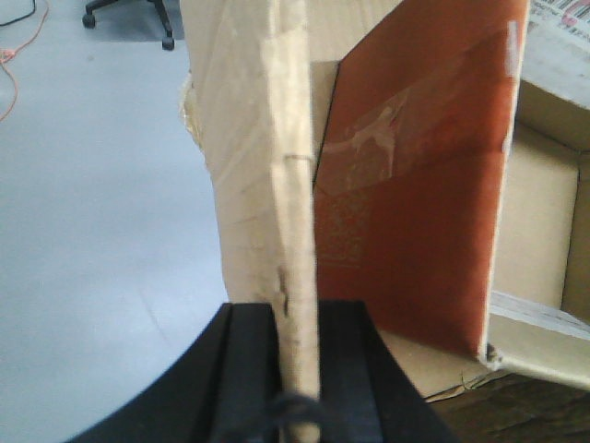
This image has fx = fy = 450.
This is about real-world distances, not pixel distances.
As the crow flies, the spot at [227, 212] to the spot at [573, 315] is 269 mm.
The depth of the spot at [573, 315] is 307 mm.
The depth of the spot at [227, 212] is 160 mm.
